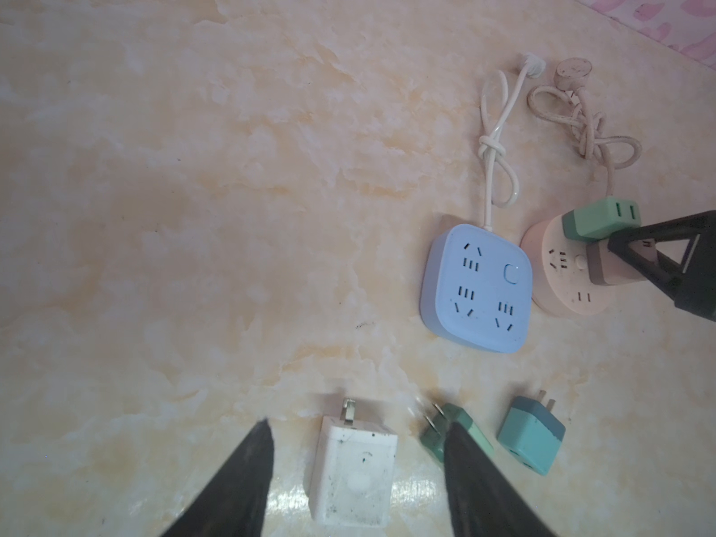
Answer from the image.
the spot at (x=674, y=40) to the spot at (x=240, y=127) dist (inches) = 29.4
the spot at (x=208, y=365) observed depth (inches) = 8.6
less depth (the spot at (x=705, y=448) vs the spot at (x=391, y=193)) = spot at (x=391, y=193)
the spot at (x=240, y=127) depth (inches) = 10.2
